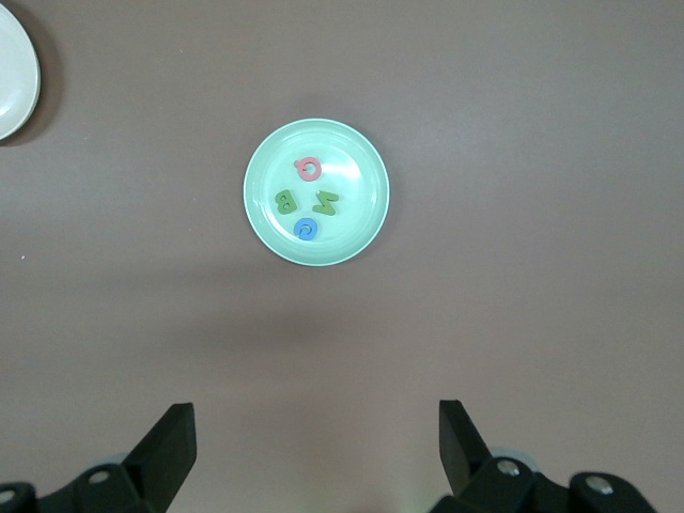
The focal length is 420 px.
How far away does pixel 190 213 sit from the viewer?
595mm

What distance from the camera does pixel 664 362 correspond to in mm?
609

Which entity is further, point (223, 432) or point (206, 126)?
point (223, 432)

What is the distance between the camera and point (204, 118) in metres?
0.575

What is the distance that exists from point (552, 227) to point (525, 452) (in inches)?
13.77

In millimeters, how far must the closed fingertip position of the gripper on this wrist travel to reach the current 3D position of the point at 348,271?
440

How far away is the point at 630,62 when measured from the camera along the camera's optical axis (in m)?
0.548

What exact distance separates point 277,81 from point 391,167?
19.6 cm

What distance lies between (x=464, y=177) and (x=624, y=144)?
22.3cm

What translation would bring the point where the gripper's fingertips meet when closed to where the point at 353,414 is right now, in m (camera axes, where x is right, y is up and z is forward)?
(0.024, -0.180, 0.470)

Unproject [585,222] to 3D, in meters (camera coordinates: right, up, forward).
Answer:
(0.341, 0.050, 0.582)

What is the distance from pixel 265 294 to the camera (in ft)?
2.000

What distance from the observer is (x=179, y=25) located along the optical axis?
55.7cm

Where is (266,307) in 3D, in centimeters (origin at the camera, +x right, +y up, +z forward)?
(-11.5, -7.3, 61.2)

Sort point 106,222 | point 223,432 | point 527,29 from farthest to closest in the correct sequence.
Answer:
1. point 223,432
2. point 106,222
3. point 527,29

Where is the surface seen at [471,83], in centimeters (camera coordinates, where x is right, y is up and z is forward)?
(17.3, 23.7, 55.8)

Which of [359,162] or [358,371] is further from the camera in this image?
[358,371]

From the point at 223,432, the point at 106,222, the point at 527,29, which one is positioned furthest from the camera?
the point at 223,432

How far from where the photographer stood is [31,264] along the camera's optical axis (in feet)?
2.010

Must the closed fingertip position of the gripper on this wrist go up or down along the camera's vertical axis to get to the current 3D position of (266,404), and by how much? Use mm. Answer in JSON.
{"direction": "down", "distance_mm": 165}

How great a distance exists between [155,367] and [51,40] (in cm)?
48.5

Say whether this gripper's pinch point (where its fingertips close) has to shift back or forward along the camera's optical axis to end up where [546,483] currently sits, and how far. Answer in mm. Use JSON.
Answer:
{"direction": "back", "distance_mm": 58}

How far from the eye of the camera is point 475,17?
54.6 centimetres

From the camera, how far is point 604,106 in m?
0.558

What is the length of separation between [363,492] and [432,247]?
403 millimetres

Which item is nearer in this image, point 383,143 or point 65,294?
point 383,143

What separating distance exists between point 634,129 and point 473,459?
0.620 metres
